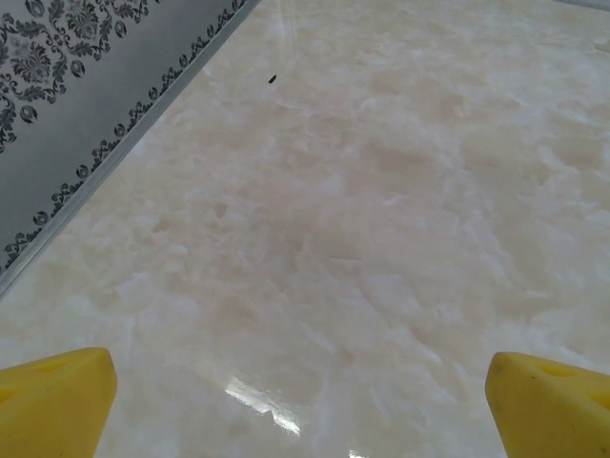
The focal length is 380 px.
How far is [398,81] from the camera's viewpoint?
1.160ft

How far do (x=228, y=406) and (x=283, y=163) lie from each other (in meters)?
0.190

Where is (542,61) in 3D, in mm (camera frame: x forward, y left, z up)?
(354, -233, 163)

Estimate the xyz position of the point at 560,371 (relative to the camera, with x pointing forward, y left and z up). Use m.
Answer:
(0.078, -0.055, -0.029)

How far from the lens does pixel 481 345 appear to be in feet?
0.786

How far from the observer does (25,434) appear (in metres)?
0.065

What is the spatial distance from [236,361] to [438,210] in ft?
0.604

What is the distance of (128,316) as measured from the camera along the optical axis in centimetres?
26.6

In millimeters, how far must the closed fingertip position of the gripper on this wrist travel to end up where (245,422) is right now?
163

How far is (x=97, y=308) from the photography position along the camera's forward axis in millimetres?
270

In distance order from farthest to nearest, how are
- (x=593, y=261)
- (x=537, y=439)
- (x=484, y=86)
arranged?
1. (x=484, y=86)
2. (x=593, y=261)
3. (x=537, y=439)

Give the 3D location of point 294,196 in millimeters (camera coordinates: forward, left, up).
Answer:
(302, 4, 29)

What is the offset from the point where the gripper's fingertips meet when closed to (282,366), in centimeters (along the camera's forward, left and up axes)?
(14.9, 1.1, -5.3)

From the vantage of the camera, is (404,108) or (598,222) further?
(404,108)

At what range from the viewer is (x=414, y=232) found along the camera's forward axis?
11.01 inches

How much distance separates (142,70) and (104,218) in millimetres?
187

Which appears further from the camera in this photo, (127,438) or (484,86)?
(484,86)

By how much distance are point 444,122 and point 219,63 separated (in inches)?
9.04

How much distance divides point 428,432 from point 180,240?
0.214 m

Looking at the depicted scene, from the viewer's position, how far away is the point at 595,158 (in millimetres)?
299

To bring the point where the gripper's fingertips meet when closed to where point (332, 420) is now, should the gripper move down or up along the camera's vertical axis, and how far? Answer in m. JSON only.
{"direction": "down", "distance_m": 0.080}

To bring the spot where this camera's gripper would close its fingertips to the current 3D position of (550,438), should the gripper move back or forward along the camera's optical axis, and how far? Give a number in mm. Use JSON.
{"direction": "back", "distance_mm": 22}

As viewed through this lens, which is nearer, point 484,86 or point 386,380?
point 386,380

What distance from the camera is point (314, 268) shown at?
272 millimetres

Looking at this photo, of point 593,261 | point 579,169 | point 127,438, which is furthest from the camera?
point 579,169

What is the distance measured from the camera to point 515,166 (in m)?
0.300
